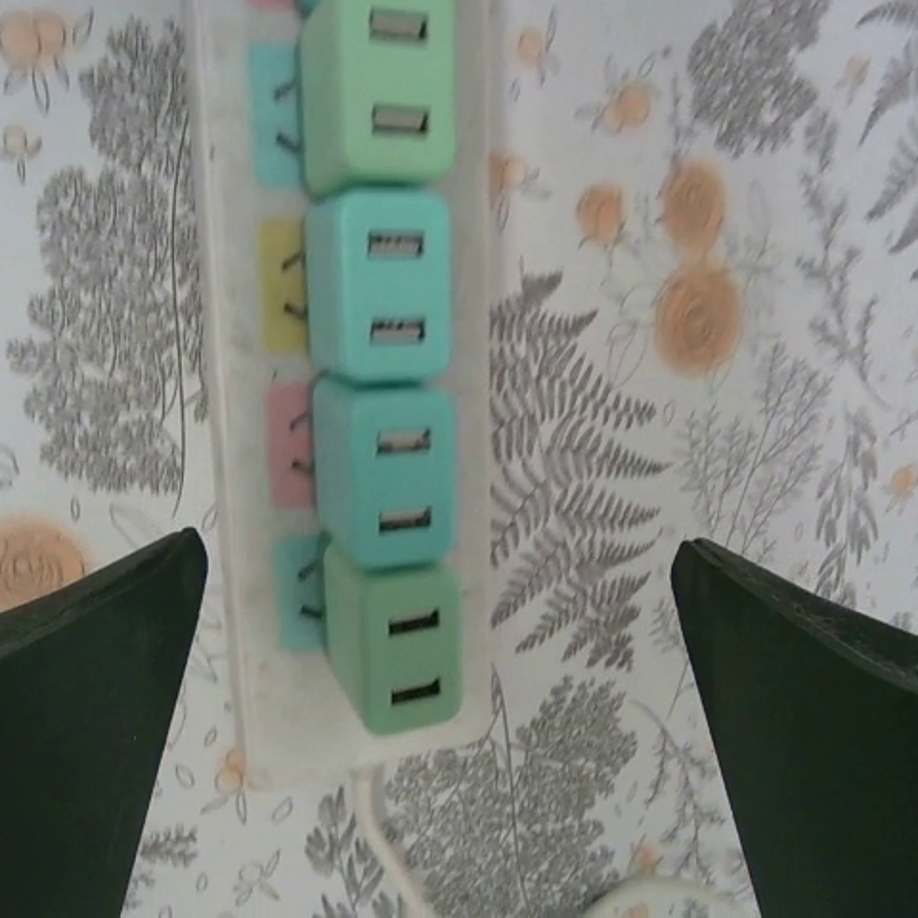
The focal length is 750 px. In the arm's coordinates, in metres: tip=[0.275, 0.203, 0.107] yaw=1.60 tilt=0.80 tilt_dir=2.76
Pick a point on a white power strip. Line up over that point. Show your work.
White power strip: at (299, 725)
Going straight down, the gripper lands at: (400, 526)
Gap right in the picture ≈ -0.015 m
Gap up in the picture ≈ -0.069 m
Picture right, in the arm's axes = (cos(yaw), sin(yaw)) = (cos(1.60), sin(1.60)) = (-0.029, 1.000)
Picture up, in the arm's axes = (-sin(yaw), cos(yaw)) = (-1.000, -0.029)
Move = gap right * picture right + gap up * picture up = -0.015 * (-0.029, 1.000) + (-0.069) * (-1.000, -0.029) = (0.069, -0.013) m
Goal = tip + move = (0.275, 0.203) + (0.069, -0.013) = (0.344, 0.190) m
Distance to move = sqrt(0.069^2 + (-0.013)^2) = 0.070 m
Lined up before the move (within 0.02 m)? 0.070 >= 0.02, so no
